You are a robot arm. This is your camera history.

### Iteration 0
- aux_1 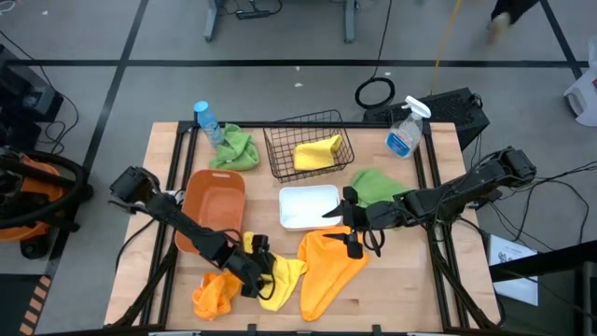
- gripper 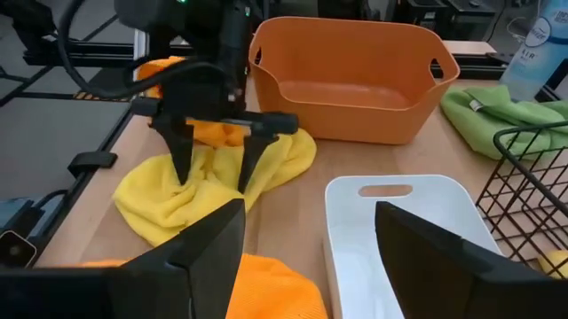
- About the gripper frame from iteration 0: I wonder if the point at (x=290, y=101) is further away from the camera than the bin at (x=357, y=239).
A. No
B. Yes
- B.

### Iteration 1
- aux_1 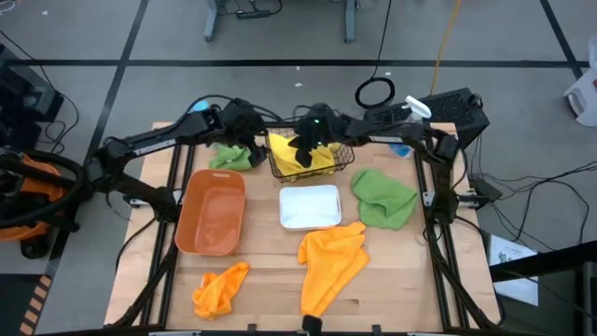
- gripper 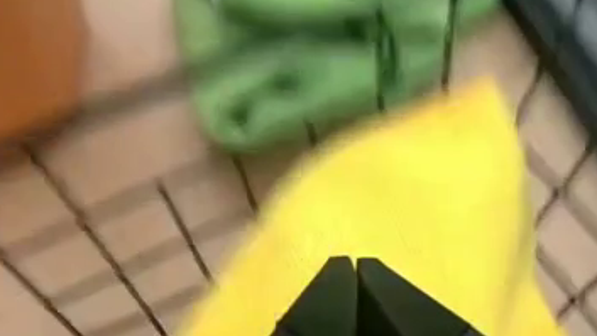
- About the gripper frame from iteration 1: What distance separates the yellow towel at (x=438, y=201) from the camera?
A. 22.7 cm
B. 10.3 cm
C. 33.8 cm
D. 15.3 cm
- D.
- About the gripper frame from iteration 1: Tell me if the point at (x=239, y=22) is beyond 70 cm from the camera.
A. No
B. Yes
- A.
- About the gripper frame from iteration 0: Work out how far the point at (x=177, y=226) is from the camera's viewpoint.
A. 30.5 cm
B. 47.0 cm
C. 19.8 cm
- A.
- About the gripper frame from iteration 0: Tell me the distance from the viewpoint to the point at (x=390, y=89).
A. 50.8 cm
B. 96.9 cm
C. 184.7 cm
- A.
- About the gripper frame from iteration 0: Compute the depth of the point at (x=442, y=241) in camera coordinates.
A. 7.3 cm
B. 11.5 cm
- A.
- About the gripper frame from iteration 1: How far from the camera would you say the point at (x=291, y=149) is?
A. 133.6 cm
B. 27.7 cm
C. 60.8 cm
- B.
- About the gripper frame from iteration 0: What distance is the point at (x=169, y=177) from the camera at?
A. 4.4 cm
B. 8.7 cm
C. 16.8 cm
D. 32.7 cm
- D.
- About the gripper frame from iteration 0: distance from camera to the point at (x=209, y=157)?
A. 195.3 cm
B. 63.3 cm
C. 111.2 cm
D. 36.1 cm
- D.
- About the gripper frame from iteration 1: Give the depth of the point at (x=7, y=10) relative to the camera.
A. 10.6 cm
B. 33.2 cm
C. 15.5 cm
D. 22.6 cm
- D.
